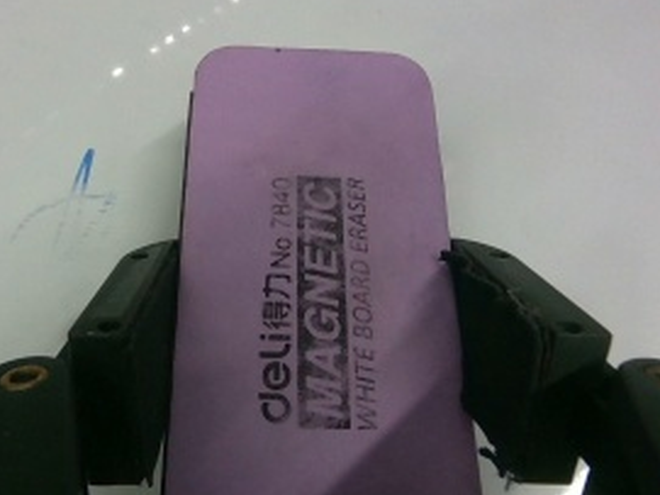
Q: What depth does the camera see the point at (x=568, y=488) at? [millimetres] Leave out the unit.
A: 114
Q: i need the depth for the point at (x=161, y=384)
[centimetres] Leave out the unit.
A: 7.6
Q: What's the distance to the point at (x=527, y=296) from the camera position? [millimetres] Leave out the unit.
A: 76
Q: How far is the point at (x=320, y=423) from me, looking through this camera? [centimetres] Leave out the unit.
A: 7.8
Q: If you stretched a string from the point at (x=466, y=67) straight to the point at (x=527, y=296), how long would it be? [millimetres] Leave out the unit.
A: 99
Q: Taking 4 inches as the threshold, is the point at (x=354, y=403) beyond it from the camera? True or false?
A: False
